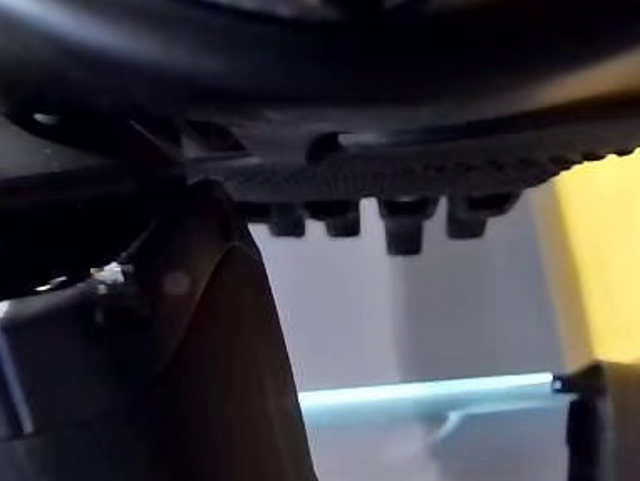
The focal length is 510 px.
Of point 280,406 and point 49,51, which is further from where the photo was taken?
point 280,406

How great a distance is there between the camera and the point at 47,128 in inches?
2.48

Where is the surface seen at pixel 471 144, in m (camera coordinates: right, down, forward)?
(0.021, -0.013, 0.070)

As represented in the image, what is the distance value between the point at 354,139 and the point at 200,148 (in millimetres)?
21

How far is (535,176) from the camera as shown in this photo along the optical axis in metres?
0.08

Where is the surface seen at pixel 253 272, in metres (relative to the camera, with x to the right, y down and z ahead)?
(-0.010, 0.005, 0.076)

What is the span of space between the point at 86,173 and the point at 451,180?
53mm

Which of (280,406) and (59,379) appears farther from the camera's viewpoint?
(280,406)

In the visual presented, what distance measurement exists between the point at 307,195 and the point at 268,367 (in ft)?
0.10

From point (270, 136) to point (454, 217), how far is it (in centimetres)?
5.2

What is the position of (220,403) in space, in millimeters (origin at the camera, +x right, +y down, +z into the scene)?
(-13, 21, 65)

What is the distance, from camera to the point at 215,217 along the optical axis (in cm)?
6.9

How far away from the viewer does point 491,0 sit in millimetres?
54

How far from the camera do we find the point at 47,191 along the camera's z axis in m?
0.06

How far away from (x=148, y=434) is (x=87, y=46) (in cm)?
4.3

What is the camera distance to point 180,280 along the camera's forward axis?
0.06 meters

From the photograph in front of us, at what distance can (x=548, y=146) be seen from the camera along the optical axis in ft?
0.23

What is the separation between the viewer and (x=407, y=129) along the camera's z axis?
2.58 inches

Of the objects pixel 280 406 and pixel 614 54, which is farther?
pixel 280 406

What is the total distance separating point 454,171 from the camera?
0.08m
